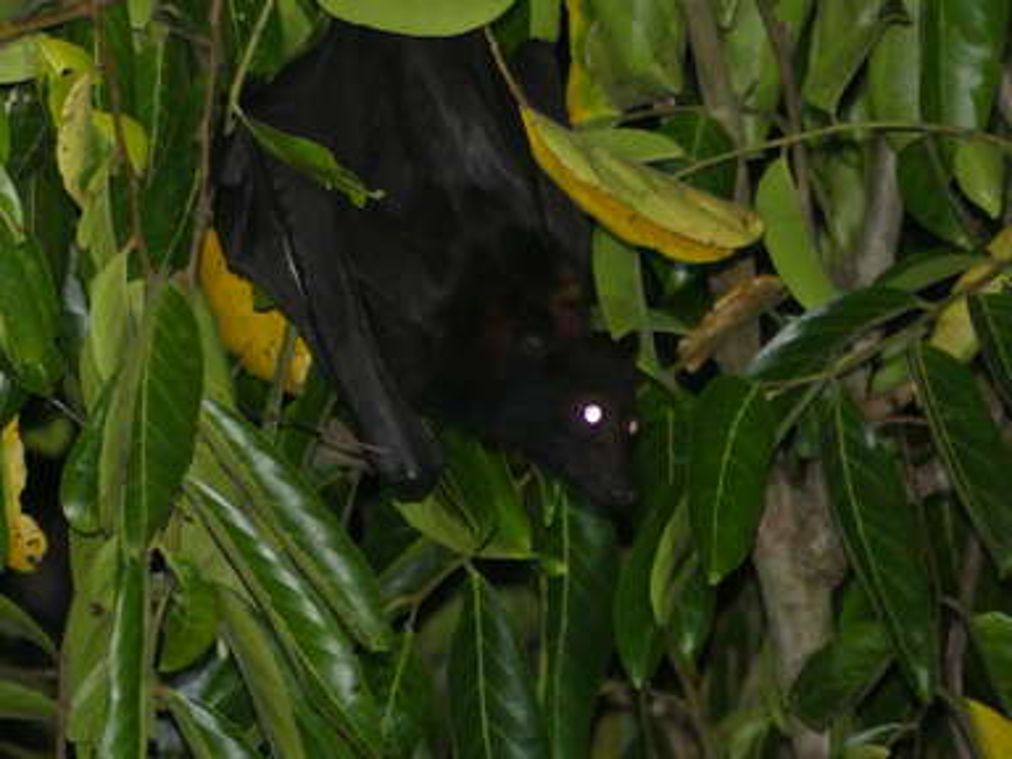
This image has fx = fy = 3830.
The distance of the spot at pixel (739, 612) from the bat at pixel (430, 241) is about 2 feet.
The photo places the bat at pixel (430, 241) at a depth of 5 feet.
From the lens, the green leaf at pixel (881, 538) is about 5 feet away.
